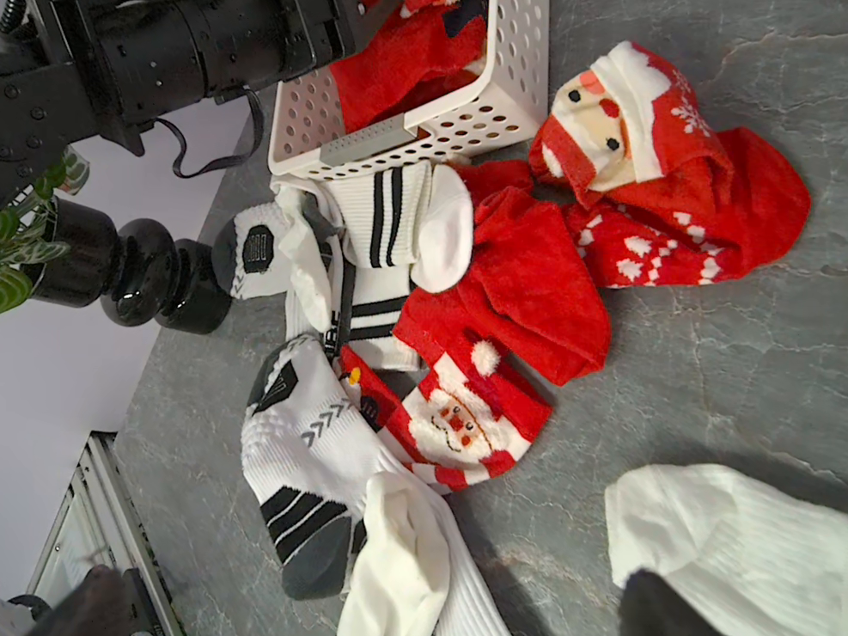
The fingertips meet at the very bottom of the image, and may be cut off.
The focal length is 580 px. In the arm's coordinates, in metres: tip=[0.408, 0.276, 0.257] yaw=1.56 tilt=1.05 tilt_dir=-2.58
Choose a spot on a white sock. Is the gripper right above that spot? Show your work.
White sock: at (768, 585)
Going straight down, the gripper lands at: (728, 552)
Gap right in the image ≈ 0.013 m
Gap up in the image ≈ -0.012 m
Image right, in the arm's axes = (cos(yaw), sin(yaw)) = (cos(1.56), sin(1.56)) = (0.011, 1.000)
Image up, in the arm's axes = (-sin(yaw), cos(yaw)) = (-1.000, 0.011)
Move = gap right * image right + gap up * image up = 0.013 * (0.011, 1.000) + (-0.012) * (-1.000, 0.011) = (0.012, 0.013) m
Goal = tip + move = (0.408, 0.276) + (0.012, 0.013) = (0.420, 0.289) m
Distance to move = sqrt(0.012^2 + 0.013^2) = 0.018 m
Lined up (within 0.02 m)? 0.018 < 0.02, so yes
